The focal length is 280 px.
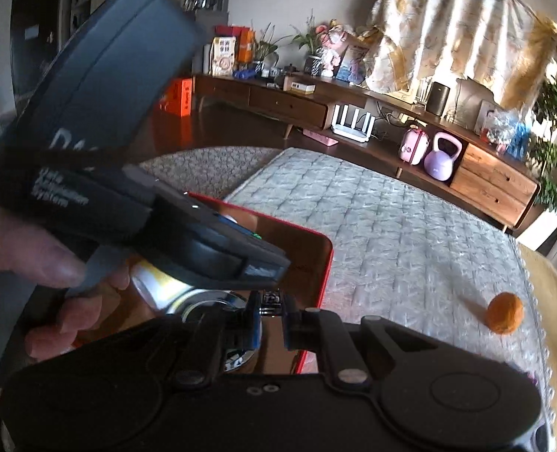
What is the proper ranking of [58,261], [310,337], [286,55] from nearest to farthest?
1. [58,261]
2. [310,337]
3. [286,55]

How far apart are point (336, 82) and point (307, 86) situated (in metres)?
0.19

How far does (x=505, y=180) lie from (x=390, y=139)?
81.8 cm

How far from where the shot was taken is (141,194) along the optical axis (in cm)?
7.3

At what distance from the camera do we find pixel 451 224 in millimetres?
423

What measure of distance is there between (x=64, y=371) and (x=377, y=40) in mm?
1836

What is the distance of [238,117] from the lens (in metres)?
2.05

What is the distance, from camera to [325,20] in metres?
1.51

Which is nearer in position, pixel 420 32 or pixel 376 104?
pixel 420 32

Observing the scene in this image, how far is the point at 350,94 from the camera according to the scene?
1554mm

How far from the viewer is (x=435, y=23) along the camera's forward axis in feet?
3.59

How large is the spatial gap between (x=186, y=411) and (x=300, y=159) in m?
0.47

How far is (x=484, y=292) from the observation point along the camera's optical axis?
304 mm

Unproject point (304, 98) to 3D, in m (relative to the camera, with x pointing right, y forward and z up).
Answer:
(0.162, 1.585, 0.791)

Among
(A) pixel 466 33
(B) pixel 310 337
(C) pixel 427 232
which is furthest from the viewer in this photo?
(A) pixel 466 33

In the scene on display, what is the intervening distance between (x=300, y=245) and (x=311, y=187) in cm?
18.9

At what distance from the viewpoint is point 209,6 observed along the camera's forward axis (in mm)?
1691

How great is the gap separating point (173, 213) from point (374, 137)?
1852mm

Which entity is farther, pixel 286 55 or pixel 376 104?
pixel 286 55

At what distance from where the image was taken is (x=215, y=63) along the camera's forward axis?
1.82 metres

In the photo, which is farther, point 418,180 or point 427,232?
point 418,180

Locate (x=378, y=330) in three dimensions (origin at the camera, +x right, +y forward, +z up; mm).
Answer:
(33, 81, -34)

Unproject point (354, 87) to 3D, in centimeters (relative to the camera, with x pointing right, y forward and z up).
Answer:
(48.2, 154.2, 87.4)
